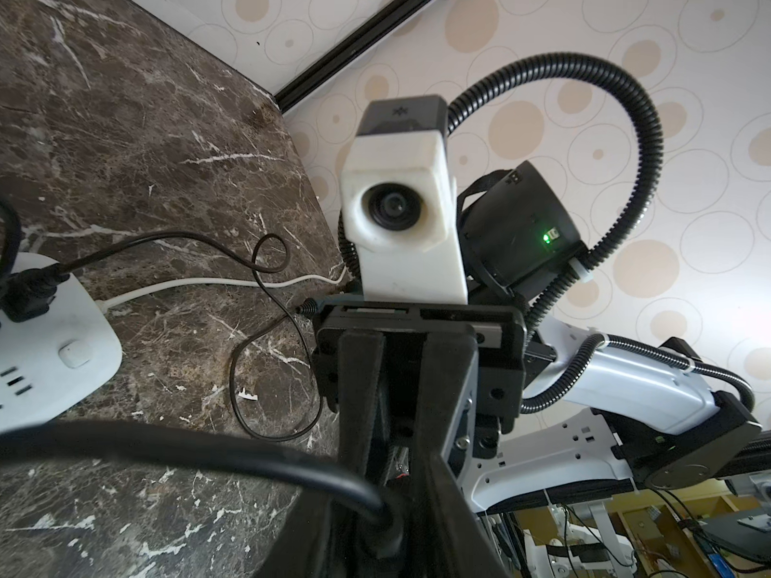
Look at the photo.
Prompt: Determine the axial distance between the fingertips and the white socket block @ (44, 321). Round it.
Response: 5 inches

Prompt: Would a move to the left bring the gripper in line with the white socket block @ (44, 321)? Reply YES or NO.
Response: YES

